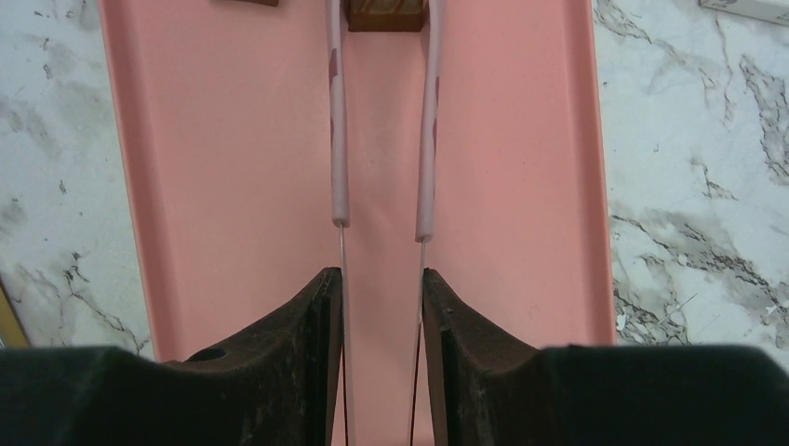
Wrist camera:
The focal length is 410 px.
Operator: Robot self-check: advance 0.17 m in gripper direction; still short of the pink tray located at (220, 60)?
Robot: no
Operator: In which direction and by how much should the end effector translate sideways to align with the pink tray located at (220, 60) in m? Tell me briefly.
Robot: 0.078 m to the left.
